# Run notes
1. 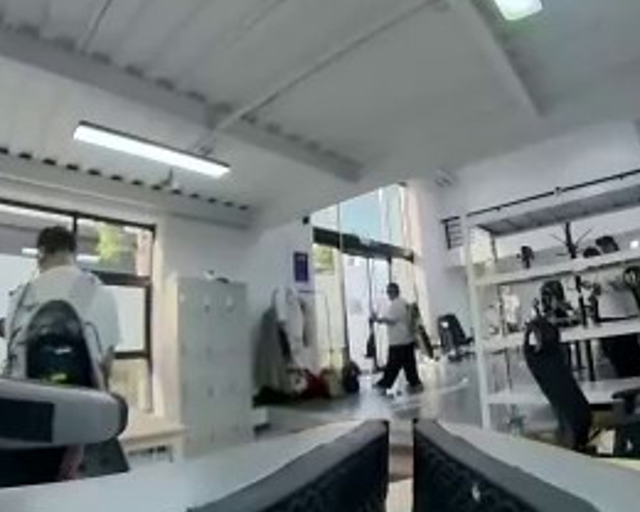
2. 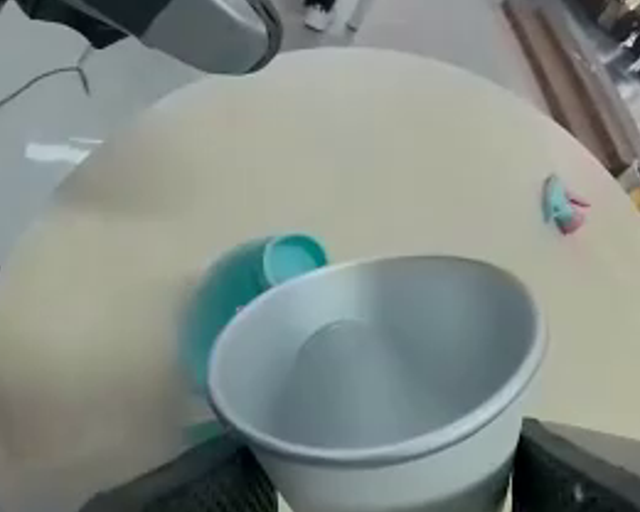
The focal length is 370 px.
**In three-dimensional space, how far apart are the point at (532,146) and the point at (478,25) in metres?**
About 2.6m apart.

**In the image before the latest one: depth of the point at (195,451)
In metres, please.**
3.7m from the camera.

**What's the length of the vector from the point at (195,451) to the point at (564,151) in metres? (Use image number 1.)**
My estimate is 8.1m.

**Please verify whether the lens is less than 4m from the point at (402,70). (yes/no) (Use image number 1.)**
yes

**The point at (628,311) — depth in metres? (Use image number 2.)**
Somewhere near 0.4m.

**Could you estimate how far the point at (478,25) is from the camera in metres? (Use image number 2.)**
About 2.3m from the camera.

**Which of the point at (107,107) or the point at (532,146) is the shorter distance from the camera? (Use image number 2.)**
I'd say the point at (532,146).

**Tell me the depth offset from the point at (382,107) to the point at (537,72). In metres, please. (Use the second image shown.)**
1.9m behind.

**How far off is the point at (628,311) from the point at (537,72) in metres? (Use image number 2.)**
Roughly 2.6m in a straight line.

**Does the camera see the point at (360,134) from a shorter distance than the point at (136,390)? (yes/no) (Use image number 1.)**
yes

